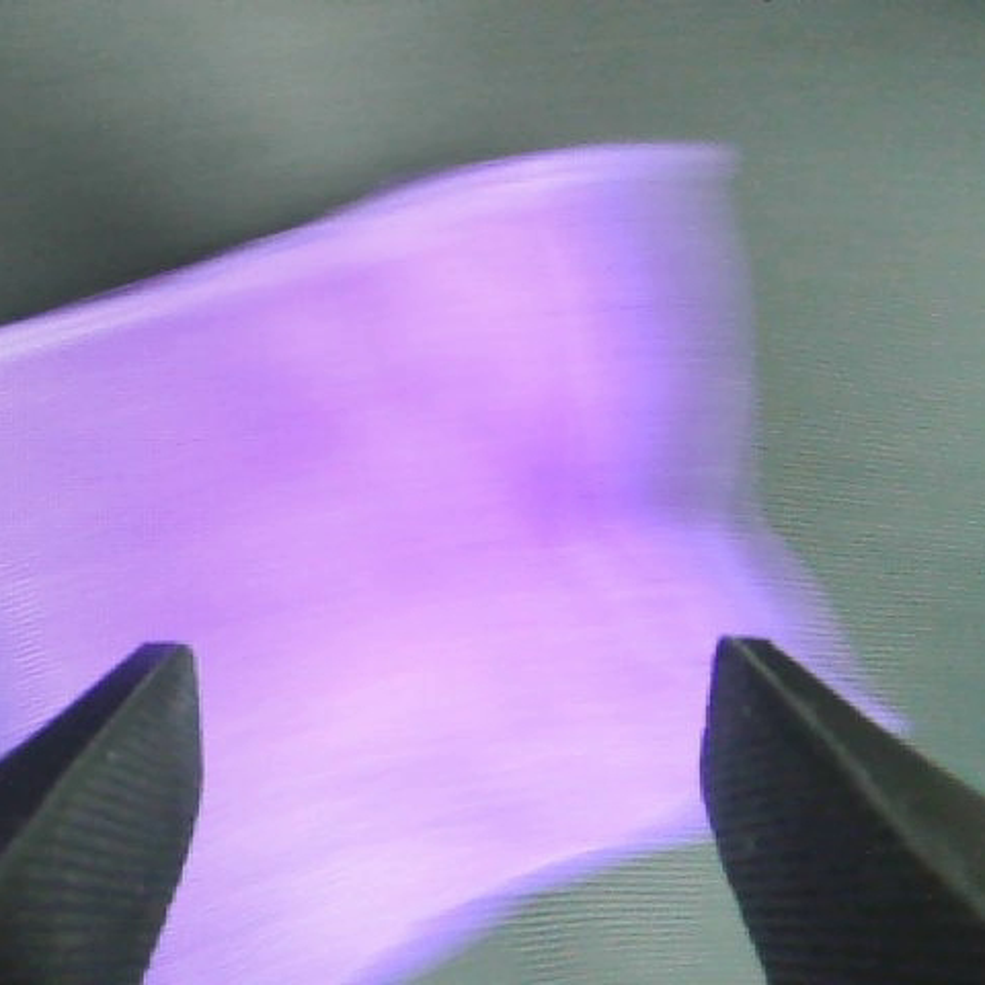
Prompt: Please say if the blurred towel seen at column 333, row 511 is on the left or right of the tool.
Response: Easy: left.

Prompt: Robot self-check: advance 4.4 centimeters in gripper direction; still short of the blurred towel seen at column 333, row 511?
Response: Yes

